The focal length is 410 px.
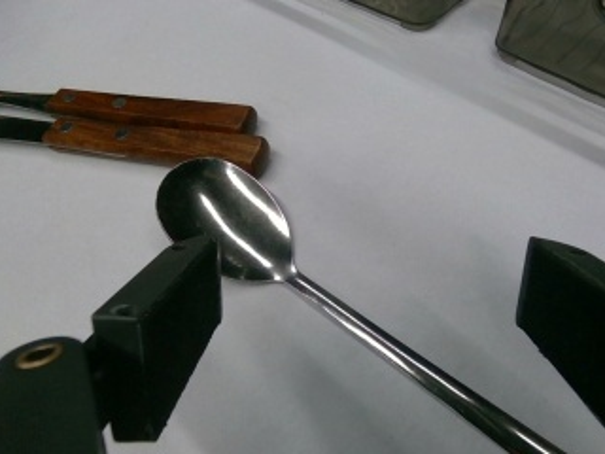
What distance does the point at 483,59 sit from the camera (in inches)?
7.12

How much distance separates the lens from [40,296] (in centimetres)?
14.4

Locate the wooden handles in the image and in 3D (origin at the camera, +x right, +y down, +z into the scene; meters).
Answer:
[155, 129], at (-0.058, -0.039, 0.168)

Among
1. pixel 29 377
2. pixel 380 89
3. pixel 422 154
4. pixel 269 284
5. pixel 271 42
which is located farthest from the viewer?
pixel 271 42

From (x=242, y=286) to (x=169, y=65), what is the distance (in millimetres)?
133

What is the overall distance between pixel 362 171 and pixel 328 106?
0.130 feet

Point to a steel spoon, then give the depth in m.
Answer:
[225,220], 0.137 m

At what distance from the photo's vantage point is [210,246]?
0.087 metres

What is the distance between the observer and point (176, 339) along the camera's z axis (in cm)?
7.2

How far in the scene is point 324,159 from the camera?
0.161m

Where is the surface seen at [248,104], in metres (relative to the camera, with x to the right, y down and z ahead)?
(-0.022, -0.049, 0.168)

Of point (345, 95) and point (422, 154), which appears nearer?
point (422, 154)

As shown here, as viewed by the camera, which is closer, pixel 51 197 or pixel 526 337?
pixel 526 337

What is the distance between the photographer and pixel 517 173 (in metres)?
0.145

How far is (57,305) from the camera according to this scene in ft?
0.463

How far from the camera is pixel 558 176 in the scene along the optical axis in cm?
14.1

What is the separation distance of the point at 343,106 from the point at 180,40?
4.12 inches

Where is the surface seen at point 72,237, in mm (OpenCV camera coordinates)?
(-84, 4, 156)

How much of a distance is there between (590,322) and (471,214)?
73mm
